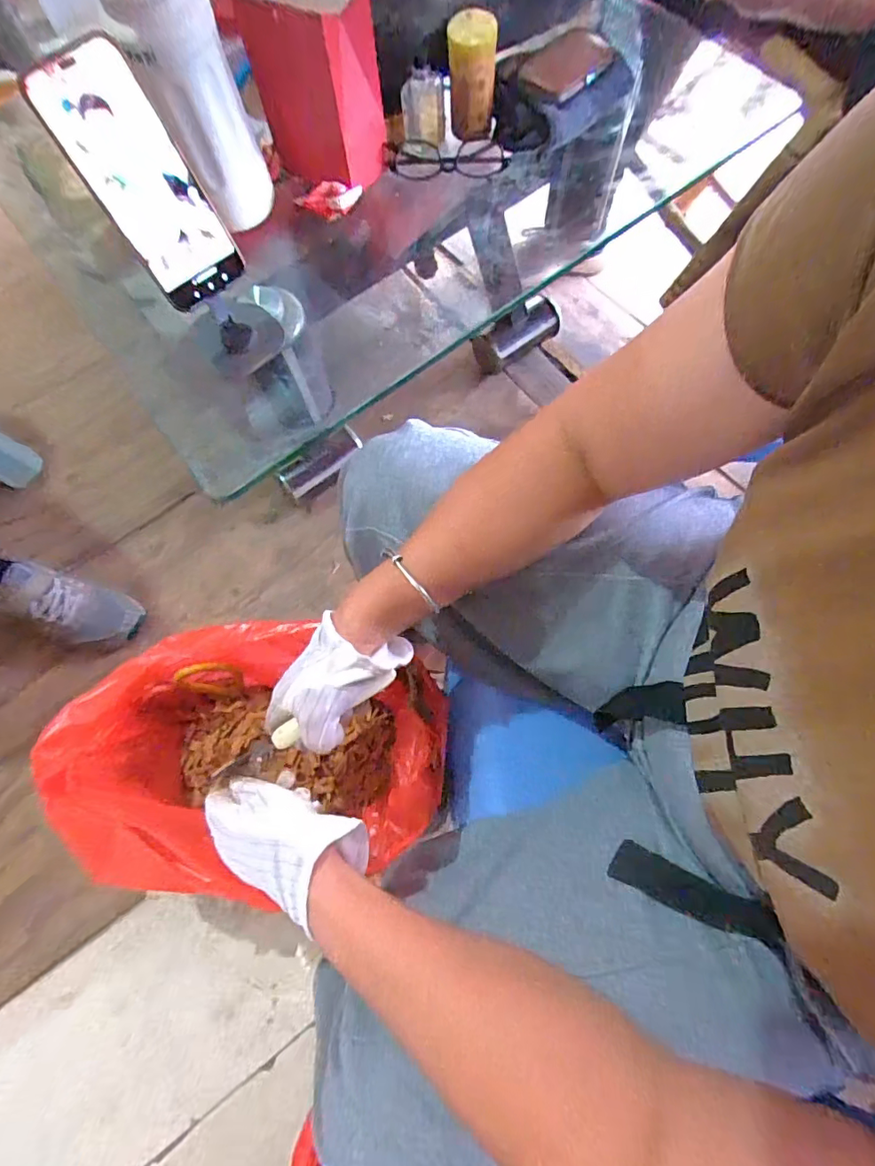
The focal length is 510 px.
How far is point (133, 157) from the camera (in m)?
0.401
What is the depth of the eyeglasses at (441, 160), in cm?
58.9
